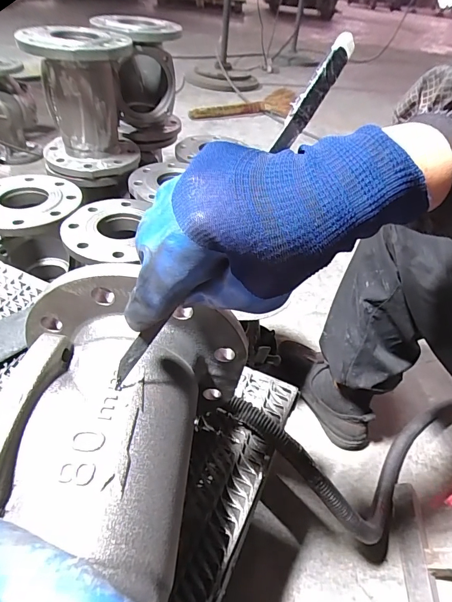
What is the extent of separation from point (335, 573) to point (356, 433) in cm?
19.1

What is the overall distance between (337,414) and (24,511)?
1.647 feet

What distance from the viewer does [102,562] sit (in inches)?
7.44

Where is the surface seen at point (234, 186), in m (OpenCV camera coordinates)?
(0.004, -0.054, 0.181)

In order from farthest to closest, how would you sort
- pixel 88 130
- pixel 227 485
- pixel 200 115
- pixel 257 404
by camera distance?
pixel 200 115 > pixel 88 130 > pixel 257 404 > pixel 227 485

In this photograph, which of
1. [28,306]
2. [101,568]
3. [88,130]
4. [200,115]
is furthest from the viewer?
[200,115]

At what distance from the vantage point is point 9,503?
20.8cm

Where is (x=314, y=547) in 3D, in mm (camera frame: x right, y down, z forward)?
(120, 335, 517)

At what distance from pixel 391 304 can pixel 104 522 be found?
1.283 ft

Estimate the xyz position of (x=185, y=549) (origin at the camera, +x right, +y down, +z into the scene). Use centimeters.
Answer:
(-3.5, 21.4, 32.7)

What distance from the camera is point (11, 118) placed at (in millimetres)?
1112

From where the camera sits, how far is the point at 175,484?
9.60 inches

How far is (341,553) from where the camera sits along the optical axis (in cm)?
51.6

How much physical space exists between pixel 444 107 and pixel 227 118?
1803 mm

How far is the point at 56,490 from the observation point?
0.20 meters

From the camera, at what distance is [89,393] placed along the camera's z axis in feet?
0.82

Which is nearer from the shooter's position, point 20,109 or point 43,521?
point 43,521

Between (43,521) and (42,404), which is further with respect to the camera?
(42,404)

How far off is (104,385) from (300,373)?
47.9 cm

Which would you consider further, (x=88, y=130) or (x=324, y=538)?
(x=88, y=130)

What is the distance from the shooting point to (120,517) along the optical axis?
8.07 inches

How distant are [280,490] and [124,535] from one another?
1.377ft

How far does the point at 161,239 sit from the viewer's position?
18.9 cm
